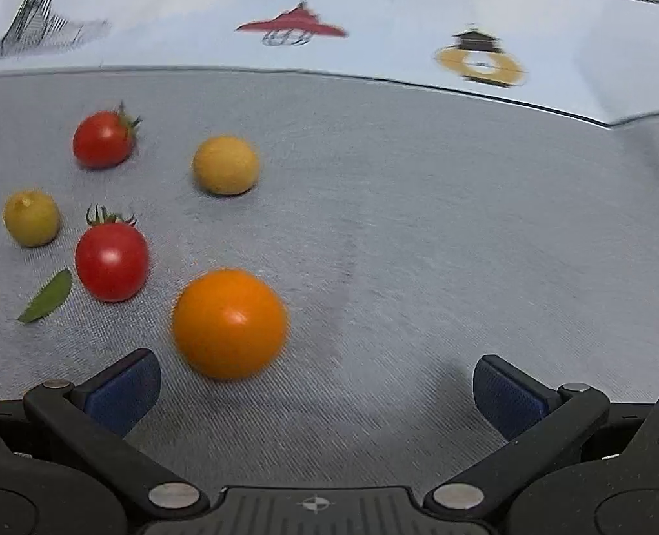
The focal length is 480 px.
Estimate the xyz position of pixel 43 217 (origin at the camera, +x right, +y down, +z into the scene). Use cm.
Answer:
(-13.0, -2.1, 19.2)

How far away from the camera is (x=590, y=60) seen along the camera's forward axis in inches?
11.96

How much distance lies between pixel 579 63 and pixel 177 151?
291 millimetres

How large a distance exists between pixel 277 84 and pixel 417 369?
7.59 inches

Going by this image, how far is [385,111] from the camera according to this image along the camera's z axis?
262 millimetres

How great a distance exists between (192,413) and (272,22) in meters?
0.29

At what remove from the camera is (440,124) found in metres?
0.26

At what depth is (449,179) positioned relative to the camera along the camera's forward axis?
230 millimetres

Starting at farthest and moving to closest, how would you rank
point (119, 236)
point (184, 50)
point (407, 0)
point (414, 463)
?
point (407, 0) > point (184, 50) > point (119, 236) > point (414, 463)

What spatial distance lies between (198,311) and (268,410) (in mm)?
41

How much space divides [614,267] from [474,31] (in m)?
0.22

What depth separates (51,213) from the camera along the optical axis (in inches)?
7.68

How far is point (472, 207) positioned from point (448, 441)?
0.368ft

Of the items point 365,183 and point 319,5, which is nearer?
point 365,183

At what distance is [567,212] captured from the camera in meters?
0.22

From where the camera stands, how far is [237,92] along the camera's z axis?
0.889ft

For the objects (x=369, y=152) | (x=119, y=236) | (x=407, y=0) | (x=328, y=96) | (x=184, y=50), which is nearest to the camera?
(x=119, y=236)

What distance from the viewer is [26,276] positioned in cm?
18.6

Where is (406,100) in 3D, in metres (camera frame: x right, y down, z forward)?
(0.045, -0.097, 0.268)

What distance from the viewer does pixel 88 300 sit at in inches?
7.14

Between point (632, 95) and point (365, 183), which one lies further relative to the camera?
point (632, 95)

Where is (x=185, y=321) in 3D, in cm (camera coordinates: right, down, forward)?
(-4.7, 1.8, 15.3)

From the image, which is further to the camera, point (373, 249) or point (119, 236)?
point (373, 249)
